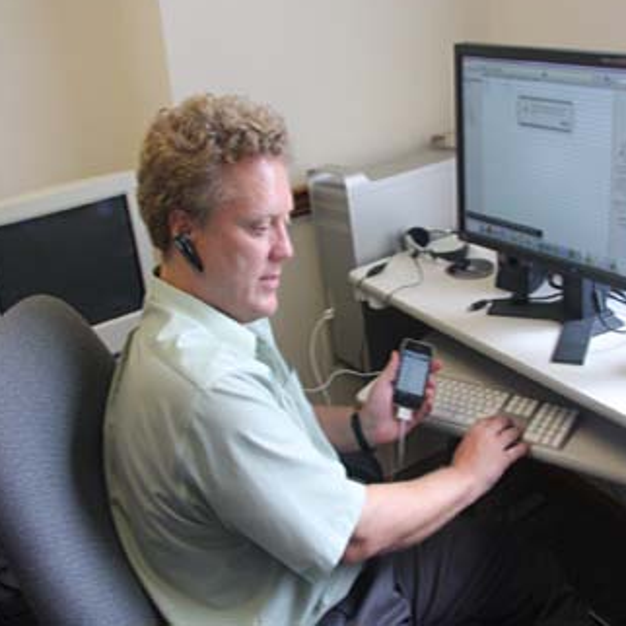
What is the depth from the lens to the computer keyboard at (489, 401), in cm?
152.9
